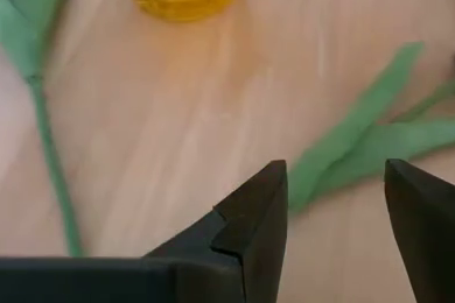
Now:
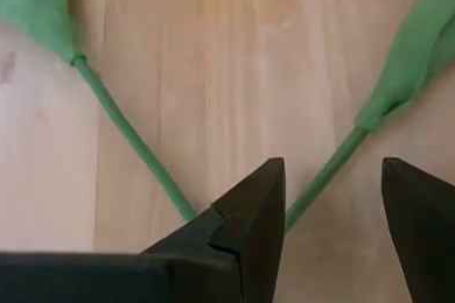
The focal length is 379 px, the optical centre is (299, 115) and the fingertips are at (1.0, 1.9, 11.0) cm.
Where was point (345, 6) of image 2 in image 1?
[273, 119]
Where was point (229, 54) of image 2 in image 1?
[167, 124]
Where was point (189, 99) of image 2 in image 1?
[117, 149]
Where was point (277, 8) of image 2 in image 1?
[221, 100]
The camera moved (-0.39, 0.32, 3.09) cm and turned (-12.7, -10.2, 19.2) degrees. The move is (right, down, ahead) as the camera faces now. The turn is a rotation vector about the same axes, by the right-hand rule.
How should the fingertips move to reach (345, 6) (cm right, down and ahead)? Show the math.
Match in image 1: (273, 119)
Lens distortion: small
Without the rotation = (273, 119) rotated by (12.7, 10.2, -19.2) degrees = (328, 32)
Disparity in y = 32 - 6 = 26 px
Pixels from centre = 32 - 115 = -83 px
Depth = (focal length * move down - pixels from centre * move ahead) / disparity = (379 * 0.32 - (-83) * 3.09) / 26 = (121.28 - (-256.47)) / 26 = 377.75 / 26 = 14.5 cm
Right of the camera = (x - centre x) * depth / focal length = (345 - 299) * 14.5 / 379 = 1.8 cm
Down from the camera = (y - centre y) * depth / focal length = (6 - 115) * 14.5 / 379 = -4.2 cm
Offset = (right, down, depth) - fingertips = (1.8, -4.2, 14.5) - (1.0, 1.9, 11.0) = (0.8, -6.1, 3.5) cm
Is that point where the fingertips would close? no
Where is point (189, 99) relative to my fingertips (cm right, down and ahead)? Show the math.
Match in image 1: (117, 149)
Lens distortion: small, but there's too little parallax to triangulate reliably
Depth ≈ 14.7 cm
Right of the camera = (x - centre x) * depth / focal length = (189 - 299) * 14.7 / 379 = -4.3 cm
Down from the camera = (y - centre y) * depth / focal length = (99 - 115) * 14.7 / 379 = -0.6 cm
Offset = (right, down, depth) - fingertips = (-4.3, -0.6, 14.7) - (1.0, 1.9, 11.0) = (-5.3, -2.5, 3.7) cm
Is that point where the fingertips would close? no
